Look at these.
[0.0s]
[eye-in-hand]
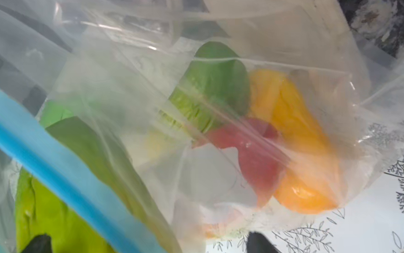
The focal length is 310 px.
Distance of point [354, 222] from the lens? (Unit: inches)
11.5 inches or so.
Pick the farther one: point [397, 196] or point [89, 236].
Point [397, 196], I'd say.
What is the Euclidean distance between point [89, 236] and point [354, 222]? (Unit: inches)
approx 10.1 inches
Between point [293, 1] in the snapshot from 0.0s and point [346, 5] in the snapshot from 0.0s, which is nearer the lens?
Point [293, 1] in the snapshot from 0.0s is closest.
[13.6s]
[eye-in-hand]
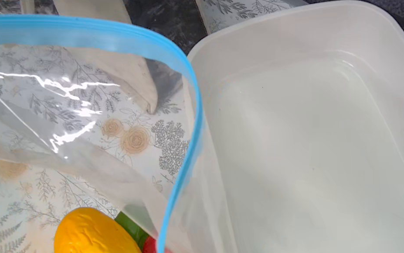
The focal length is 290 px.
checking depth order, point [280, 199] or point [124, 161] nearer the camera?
Point [280, 199] sits closer.
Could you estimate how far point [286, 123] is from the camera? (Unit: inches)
Around 15.9 inches.
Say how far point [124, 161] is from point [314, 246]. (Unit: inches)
That's roughly 10.7 inches.
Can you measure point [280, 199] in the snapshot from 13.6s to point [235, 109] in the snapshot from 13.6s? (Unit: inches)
5.4 inches
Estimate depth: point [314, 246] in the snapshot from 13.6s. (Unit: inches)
I'd estimate 12.7 inches.
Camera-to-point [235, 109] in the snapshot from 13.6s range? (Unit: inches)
16.8 inches or so.
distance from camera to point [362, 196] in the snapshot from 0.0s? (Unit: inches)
11.5 inches from the camera.
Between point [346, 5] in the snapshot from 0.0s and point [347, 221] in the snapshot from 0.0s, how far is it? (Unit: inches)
Looks like 6.6 inches.
